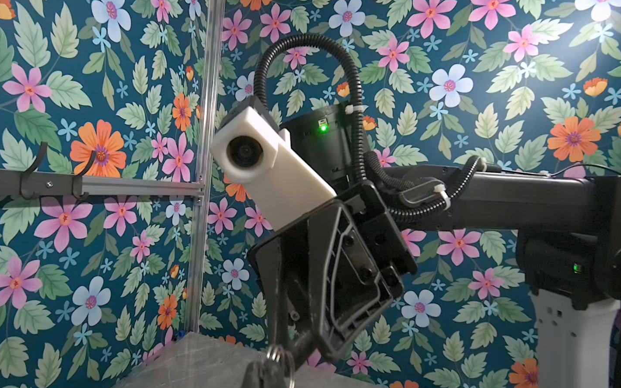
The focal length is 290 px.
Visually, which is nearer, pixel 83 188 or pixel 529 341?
pixel 83 188

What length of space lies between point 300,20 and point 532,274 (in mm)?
733

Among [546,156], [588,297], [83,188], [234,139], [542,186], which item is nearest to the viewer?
[234,139]

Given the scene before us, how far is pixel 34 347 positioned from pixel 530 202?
0.692 m

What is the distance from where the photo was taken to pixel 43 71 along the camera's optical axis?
38.4 cm

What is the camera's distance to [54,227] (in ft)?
1.367

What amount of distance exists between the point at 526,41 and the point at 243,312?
92.4cm

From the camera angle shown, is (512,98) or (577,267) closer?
(577,267)

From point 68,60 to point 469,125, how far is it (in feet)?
2.676

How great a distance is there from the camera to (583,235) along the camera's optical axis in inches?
14.81

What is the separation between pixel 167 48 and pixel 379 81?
516mm

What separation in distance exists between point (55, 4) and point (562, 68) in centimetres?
96.2

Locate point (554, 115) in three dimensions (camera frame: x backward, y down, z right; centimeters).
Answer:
(-73.1, -15.4, 51.2)

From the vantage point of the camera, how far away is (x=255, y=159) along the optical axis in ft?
0.571

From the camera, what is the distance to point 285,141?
19.2cm

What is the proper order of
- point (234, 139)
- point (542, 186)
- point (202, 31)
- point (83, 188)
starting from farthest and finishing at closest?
point (202, 31) > point (83, 188) > point (542, 186) > point (234, 139)

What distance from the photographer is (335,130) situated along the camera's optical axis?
264 mm

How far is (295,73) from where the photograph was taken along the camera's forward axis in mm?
813

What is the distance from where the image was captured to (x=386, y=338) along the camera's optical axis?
0.783m

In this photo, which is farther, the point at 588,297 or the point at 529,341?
the point at 529,341

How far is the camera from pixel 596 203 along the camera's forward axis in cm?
35.0

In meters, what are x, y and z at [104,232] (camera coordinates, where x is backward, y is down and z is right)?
(-0.514, 0.070, -0.406)

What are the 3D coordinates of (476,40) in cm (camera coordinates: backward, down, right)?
(-75.3, -32.2, 36.7)
